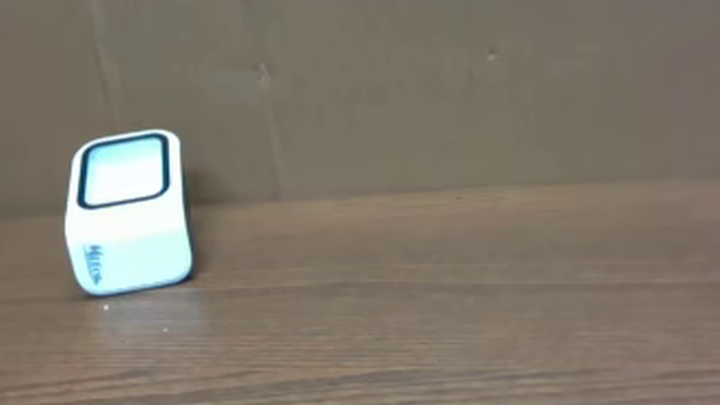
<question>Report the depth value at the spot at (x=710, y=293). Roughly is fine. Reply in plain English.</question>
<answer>The camera is 46 centimetres from the spot at (x=710, y=293).</answer>
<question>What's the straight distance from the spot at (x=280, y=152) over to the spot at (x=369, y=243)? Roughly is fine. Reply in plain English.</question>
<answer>Around 15 centimetres.</answer>
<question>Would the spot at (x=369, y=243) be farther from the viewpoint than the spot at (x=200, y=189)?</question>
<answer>no</answer>
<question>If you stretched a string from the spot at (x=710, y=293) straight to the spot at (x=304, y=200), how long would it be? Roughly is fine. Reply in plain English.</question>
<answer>They're about 35 centimetres apart.</answer>
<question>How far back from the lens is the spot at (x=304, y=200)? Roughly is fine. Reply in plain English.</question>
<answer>Depth: 67 centimetres.</answer>
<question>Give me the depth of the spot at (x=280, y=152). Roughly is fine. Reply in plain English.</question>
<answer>67 centimetres, roughly.</answer>
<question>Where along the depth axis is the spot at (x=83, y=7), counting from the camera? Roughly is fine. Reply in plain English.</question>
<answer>The depth is 63 centimetres.</answer>
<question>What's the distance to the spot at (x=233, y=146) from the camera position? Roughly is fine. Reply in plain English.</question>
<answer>Looks like 67 centimetres.</answer>
